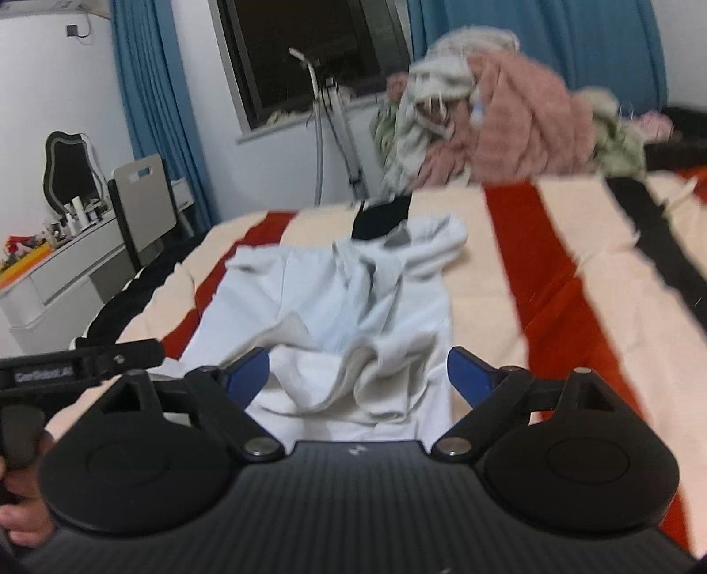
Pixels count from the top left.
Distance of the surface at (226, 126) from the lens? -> 165.6 cm
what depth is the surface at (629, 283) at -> 25.6 cm
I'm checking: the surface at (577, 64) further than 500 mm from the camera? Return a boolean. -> true
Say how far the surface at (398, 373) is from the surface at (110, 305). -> 48.2 cm
